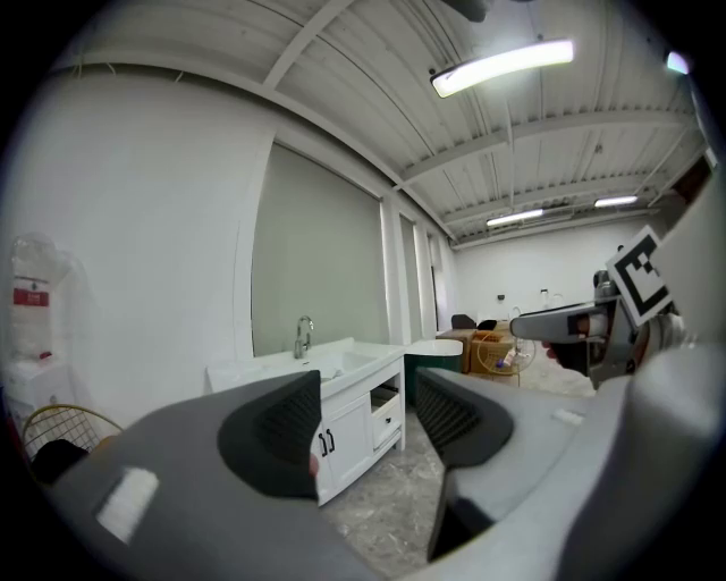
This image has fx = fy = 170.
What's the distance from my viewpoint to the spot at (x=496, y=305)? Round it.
Approximately 3.64 metres.
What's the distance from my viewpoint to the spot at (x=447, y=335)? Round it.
Approximately 2.33 metres.
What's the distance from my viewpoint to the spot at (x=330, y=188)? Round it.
Approximately 1.60 metres.
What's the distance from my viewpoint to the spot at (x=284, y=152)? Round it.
Approximately 1.22 metres.
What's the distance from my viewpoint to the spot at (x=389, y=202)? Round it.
Approximately 2.17 metres.
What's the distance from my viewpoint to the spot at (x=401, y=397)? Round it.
Approximately 0.97 metres.
